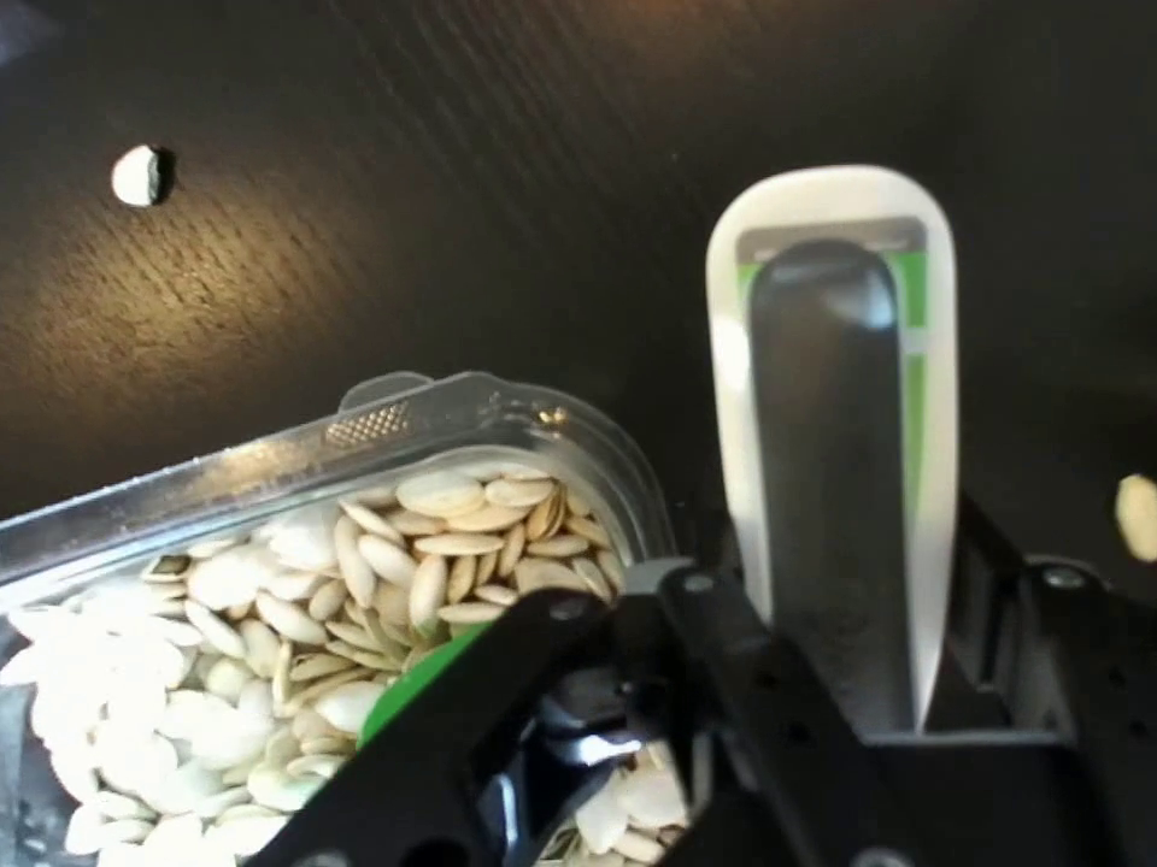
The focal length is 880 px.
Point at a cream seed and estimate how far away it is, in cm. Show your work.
Pixel: (1143, 519)
Edge pixels: (1132, 474), (1156, 561)
Size in the image = sqrt((1156 - 1132)**2 + (561 - 474)**2) = 90 px
Physical size ~ 2.3 cm
Depth = focal length * physical size / size in the image = 880 * 2.3 / 90 = 22.5 cm
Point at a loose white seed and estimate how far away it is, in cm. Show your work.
Pixel: (139, 177)
Edge pixels: (136, 146), (136, 206)
Size in the image = 206 - 146 = 60 px
Physical size ~ 1.4 cm
Depth = focal length * physical size / size in the image = 880 * 1.4 / 60 = 20.5 cm
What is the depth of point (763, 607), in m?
0.152
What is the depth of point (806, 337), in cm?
13.8
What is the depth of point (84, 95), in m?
0.213
